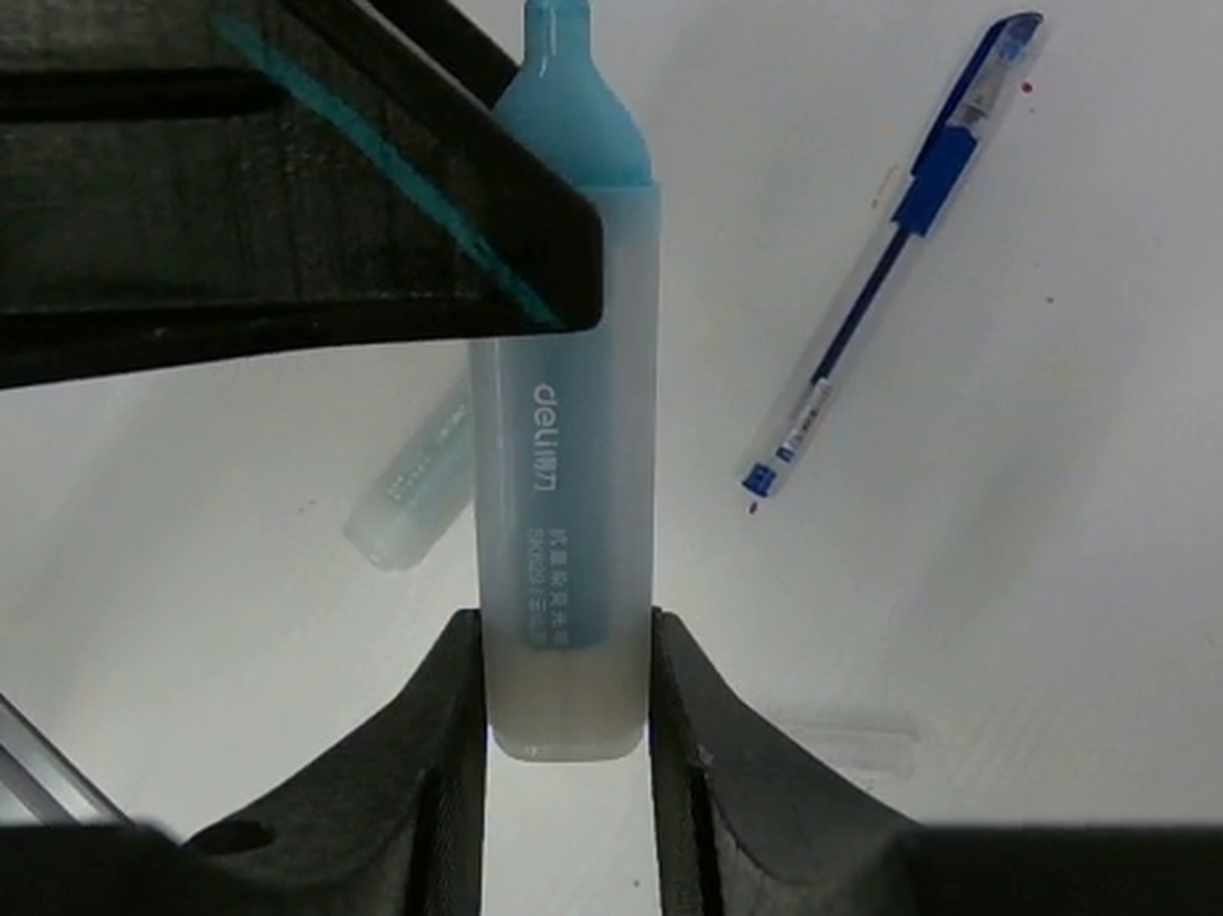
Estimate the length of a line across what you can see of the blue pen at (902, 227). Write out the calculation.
Actual size ≈ 14.9 cm
Edges: (752, 495), (1024, 13)
Size in the image = √((1024 − 752)² + (495 − 13)²) = 553 px
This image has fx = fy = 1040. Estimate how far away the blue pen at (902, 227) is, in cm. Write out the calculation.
Distance from the camera = focal length × actual size ÷ size in the image = 1040 × 14.9 ÷ 553 = 28.0 cm
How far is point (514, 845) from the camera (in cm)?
30.9
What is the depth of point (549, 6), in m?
0.113
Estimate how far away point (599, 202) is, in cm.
11.5
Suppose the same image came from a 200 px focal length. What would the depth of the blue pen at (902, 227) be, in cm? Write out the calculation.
Distance from the camera = focal length × actual size ÷ size in the image = 200 × 14.9 ÷ 553 = 5.4 cm
